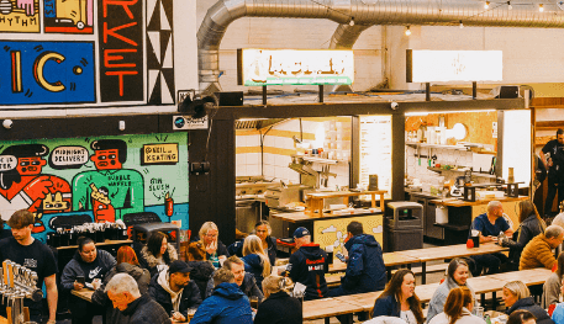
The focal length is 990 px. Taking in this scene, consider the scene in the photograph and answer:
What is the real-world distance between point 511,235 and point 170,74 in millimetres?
4685

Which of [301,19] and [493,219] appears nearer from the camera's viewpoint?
[493,219]

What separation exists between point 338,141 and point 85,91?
5177mm

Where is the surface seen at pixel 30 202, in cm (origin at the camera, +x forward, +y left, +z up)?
(1169, 293, -47)

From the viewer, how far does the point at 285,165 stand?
661 inches

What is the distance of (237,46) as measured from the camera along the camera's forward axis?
53.6 ft

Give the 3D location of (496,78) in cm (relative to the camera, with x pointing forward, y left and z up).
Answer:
(1608, -354, 138)

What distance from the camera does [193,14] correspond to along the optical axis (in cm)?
1268

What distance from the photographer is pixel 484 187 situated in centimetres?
1592

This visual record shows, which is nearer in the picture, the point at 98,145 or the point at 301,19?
the point at 98,145

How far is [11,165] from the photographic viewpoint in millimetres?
11534

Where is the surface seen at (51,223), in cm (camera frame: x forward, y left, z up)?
(1179, 271, -73)

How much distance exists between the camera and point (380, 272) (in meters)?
10.00

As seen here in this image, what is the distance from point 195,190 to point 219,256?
2.31m

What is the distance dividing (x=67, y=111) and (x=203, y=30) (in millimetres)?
3820

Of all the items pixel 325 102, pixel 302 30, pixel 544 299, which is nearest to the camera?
pixel 544 299

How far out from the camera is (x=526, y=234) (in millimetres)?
10980

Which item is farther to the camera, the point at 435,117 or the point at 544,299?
the point at 435,117

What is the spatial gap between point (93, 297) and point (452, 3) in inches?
391

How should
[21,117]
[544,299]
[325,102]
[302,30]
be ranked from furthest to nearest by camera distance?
[302,30]
[325,102]
[21,117]
[544,299]

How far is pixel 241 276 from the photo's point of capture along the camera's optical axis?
8065 millimetres

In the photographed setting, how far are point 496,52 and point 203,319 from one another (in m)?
10.1

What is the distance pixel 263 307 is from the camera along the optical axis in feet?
25.4
